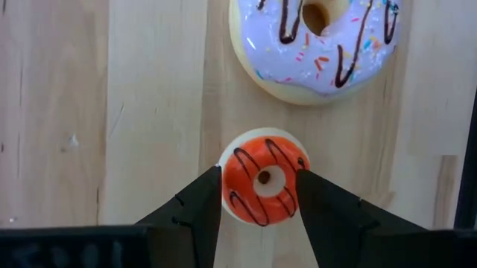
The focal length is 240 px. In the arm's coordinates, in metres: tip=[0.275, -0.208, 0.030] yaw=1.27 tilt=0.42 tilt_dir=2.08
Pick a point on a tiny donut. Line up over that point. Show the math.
Tiny donut: pixel (262, 187)
Spot straight below the gripper: (261, 177)
Gap right in the picture ~ 0.002 m
Gap up in the picture ~ -0.006 m
Picture right, in the arm's axes = (cos(yaw), sin(yaw)) = (cos(1.27), sin(1.27)) = (0.296, 0.955)
Picture up, in the arm's axes = (-sin(yaw), cos(yaw)) = (-0.955, 0.296)
Move = gap right * picture right + gap up * picture up = 0.002 * (0.296, 0.955) + (-0.006) * (-0.955, 0.296) = (0.006, 0.000) m
New position = tip + move = (0.275, -0.208) + (0.006, 0.000) = (0.281, -0.208) m
Distance to move = sqrt(0.006**2 + 0.000**2) = 0.006 m
Lined up already (within 0.02 m)? 0.006 < 0.02, so yes
